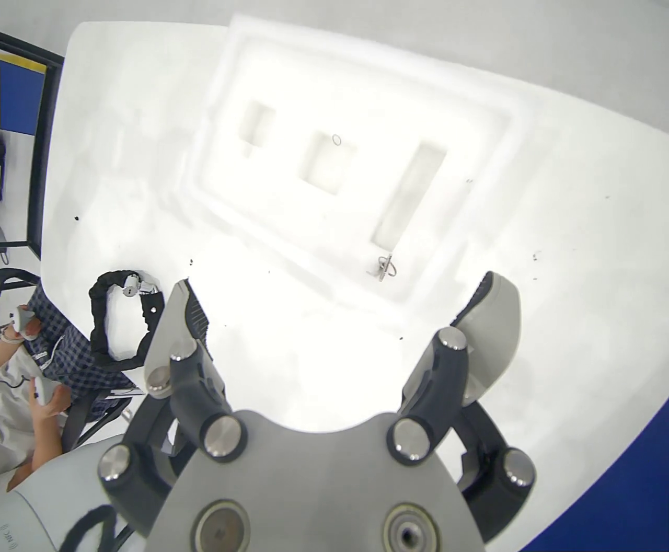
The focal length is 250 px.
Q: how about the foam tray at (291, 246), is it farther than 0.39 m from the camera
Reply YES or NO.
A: NO
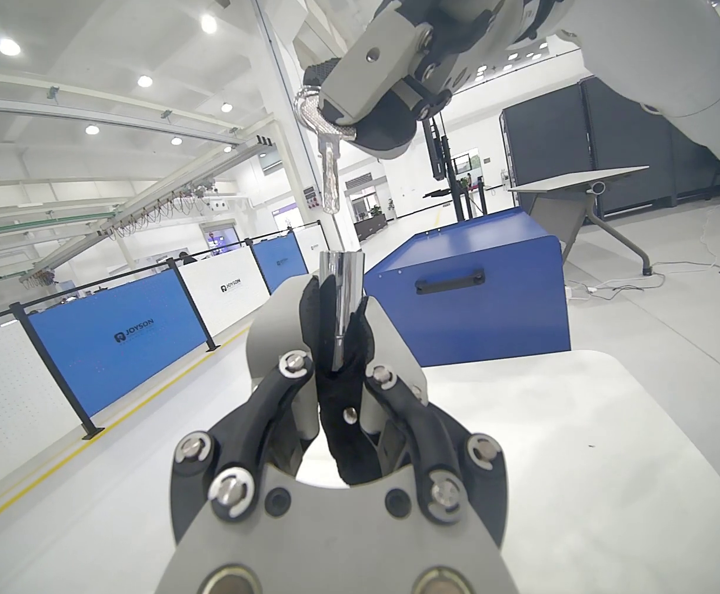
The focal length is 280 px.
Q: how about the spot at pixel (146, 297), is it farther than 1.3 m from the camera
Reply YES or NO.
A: YES
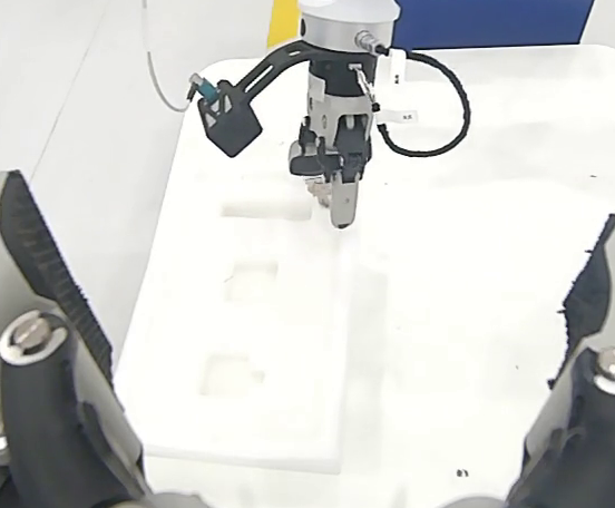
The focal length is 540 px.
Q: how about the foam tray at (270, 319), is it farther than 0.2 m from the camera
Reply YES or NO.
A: YES
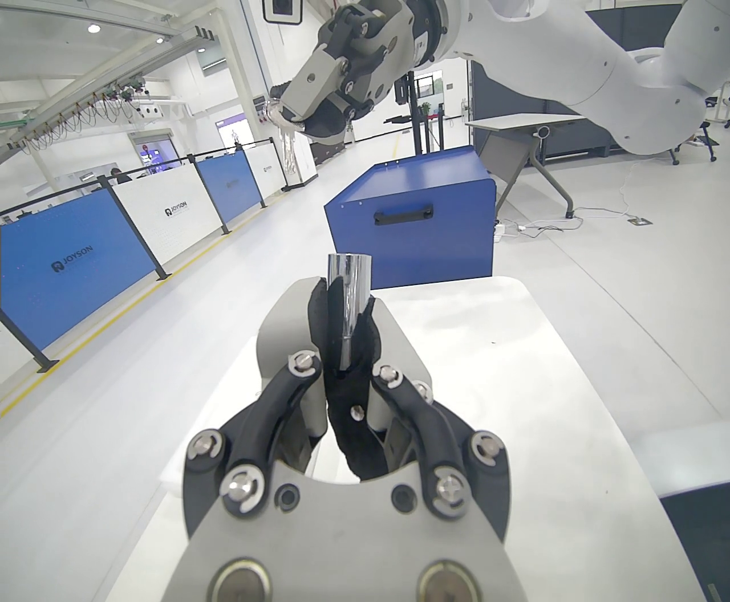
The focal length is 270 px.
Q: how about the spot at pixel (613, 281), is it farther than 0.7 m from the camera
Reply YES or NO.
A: YES
